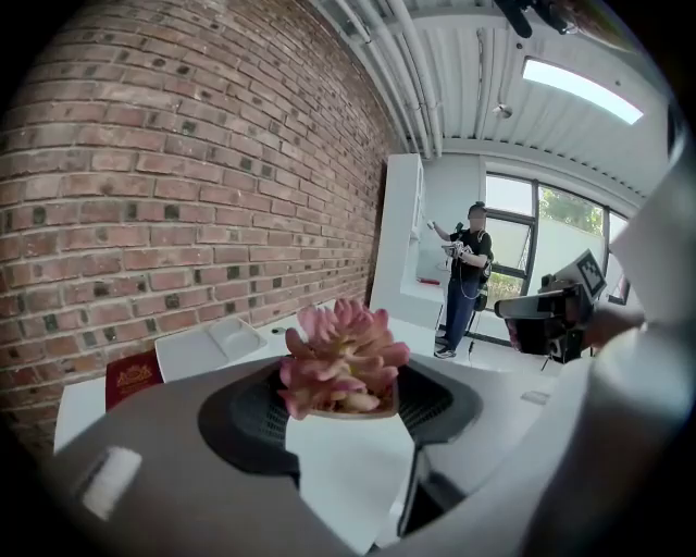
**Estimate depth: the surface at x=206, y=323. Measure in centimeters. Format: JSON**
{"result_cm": 40.6}

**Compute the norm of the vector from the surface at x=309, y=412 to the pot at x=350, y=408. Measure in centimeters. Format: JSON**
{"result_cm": 2.1}

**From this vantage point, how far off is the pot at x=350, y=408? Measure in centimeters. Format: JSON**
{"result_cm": 6.7}

